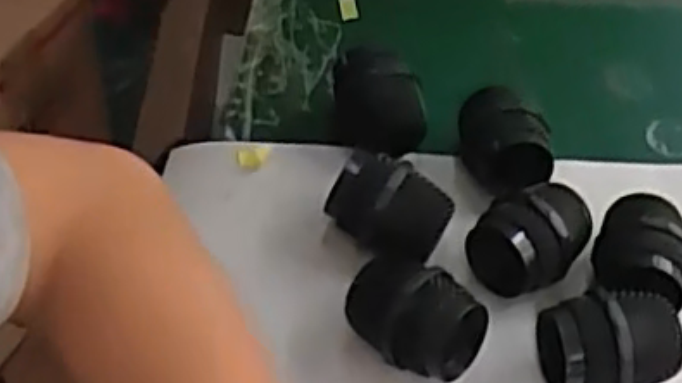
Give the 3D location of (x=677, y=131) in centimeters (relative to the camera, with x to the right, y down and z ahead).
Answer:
(19.9, -3.5, 56.8)

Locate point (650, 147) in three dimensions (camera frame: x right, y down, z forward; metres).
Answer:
(0.180, -0.026, 0.560)

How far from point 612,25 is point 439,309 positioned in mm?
275

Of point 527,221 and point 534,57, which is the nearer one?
point 527,221

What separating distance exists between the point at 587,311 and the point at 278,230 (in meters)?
0.165

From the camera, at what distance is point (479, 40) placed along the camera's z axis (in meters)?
0.609

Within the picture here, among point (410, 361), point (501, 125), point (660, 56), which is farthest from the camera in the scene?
point (660, 56)

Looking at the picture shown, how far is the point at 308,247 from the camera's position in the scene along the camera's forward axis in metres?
0.515

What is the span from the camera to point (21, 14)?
95.0 centimetres

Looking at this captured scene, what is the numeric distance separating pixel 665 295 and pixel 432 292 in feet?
0.359

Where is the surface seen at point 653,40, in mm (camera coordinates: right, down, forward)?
(200, -97, 610)

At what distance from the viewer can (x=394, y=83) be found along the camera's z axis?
1.732ft

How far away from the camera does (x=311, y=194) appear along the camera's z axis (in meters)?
0.521

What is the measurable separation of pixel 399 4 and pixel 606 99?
15.2cm

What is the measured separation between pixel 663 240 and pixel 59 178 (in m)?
0.273

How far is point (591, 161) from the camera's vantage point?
0.551 metres

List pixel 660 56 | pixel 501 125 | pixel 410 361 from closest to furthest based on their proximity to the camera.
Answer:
pixel 410 361, pixel 501 125, pixel 660 56

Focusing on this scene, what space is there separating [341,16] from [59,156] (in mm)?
323

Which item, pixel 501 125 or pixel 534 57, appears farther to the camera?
pixel 534 57

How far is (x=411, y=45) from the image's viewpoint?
604 millimetres

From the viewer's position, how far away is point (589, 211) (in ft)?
1.628

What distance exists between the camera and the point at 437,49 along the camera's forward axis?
606 millimetres

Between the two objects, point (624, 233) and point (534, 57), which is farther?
point (534, 57)
